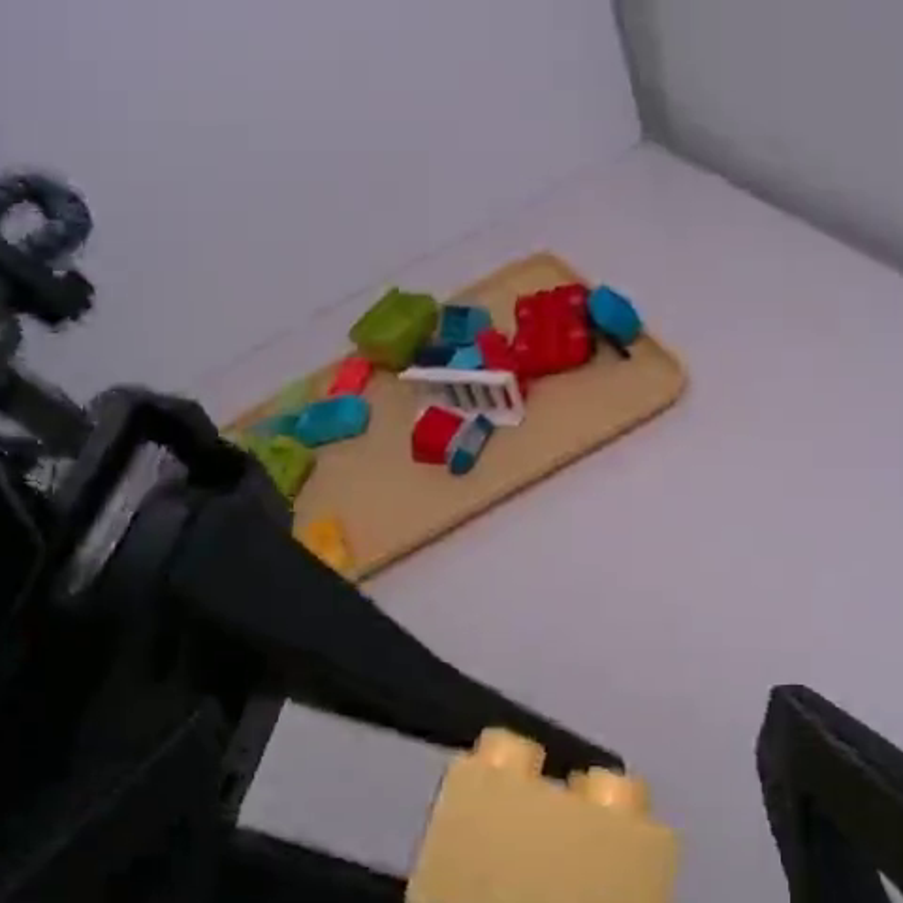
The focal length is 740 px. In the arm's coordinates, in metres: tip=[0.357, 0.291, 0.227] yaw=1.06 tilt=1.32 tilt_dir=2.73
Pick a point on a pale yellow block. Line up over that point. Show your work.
Pale yellow block: at (516, 836)
Going straight down, the gripper lands at: (503, 739)
Gap right in the image ≈ 0.001 m
Gap up in the image ≈ -0.011 m
Image right, in the arm's axes = (cos(yaw), sin(yaw)) = (cos(1.06), sin(1.06)) = (0.489, 0.872)
Image up, in the arm's axes = (-sin(yaw), cos(yaw)) = (-0.872, 0.489)
Move = gap right × image right + gap up × image up = 0.001 × (0.489, 0.872) + (-0.011) × (-0.872, 0.489) = (0.010, -0.005) m
Target = tip + move = (0.357, 0.291) + (0.010, -0.005) = (0.367, 0.286) m
Distance to move = √(0.010² + (-0.005)²) = 0.011 m
Already lined up (within 0.02 m)? 0.011 < 0.02, so yes
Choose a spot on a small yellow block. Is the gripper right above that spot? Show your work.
Small yellow block: at (324, 537)
Going straight down, the gripper lands at: (503, 739)
Gap right in the image ≈ -0.210 m
Gap up in the image ≈ 0.299 m
Image right, in the arm's axes = (cos(yaw), sin(yaw)) = (cos(1.06), sin(1.06)) = (0.489, 0.872)
Image up, in the arm's axes = (-sin(yaw), cos(yaw)) = (-0.872, 0.489)
Move = gap right × image right + gap up × image up = -0.210 × (0.489, 0.872) + 0.299 × (-0.872, 0.489) = (-0.363, -0.037) m
Target = tip + move = (0.357, 0.291) + (-0.363, -0.037) = (-0.006, 0.254) m
Distance to move = √((-0.363)² + (-0.037)²) = 0.365 m
Lined up (within 0.02 m)? 0.365 ≥ 0.02, so no
